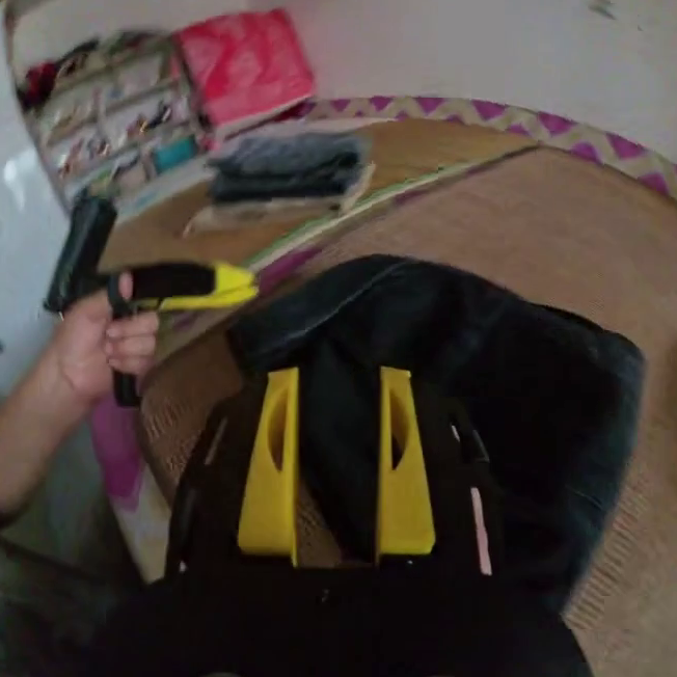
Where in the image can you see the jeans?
(505, 363)

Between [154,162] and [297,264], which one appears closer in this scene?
[297,264]

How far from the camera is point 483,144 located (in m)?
1.159

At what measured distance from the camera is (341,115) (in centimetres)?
226.4

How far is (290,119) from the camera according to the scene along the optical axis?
7.935 feet

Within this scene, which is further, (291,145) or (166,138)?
(166,138)

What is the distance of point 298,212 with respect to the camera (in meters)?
0.694

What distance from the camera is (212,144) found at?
220.3cm

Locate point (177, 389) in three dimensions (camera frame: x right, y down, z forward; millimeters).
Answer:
(-240, 71, 395)

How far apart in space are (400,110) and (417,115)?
171 mm

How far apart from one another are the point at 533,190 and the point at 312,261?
764mm

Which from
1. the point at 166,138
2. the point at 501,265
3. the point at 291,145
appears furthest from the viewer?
the point at 166,138

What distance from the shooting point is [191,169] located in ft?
5.469

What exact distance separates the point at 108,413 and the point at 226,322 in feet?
0.875

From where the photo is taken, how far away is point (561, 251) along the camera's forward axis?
1.711 ft

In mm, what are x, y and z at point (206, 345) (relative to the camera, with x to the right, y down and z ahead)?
(-211, 7, 445)

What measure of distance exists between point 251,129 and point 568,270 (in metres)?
2.841

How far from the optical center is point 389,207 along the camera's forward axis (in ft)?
2.301
